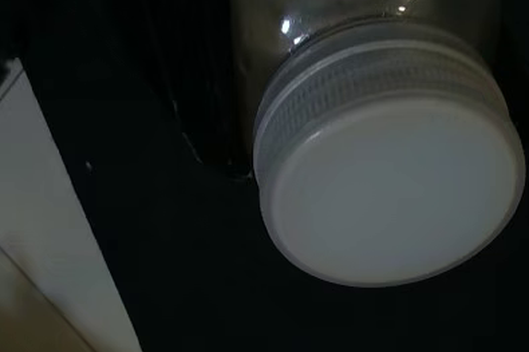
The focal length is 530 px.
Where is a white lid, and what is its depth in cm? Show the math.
Position in the image: (389, 161)
Opposite edges: (261, 202), (505, 106)
Size in the image = sqrt((505 - 261)^2 + (202 - 106)^2) = 262 px
True size: about 3.3 cm
Distance = focal length * true size / size in the image = 530 * 3.3 / 262 = 6.7 cm
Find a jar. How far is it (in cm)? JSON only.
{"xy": [381, 134], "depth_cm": 6.2}
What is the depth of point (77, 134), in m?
0.646
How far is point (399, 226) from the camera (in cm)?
7.4
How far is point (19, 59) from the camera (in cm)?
64.7
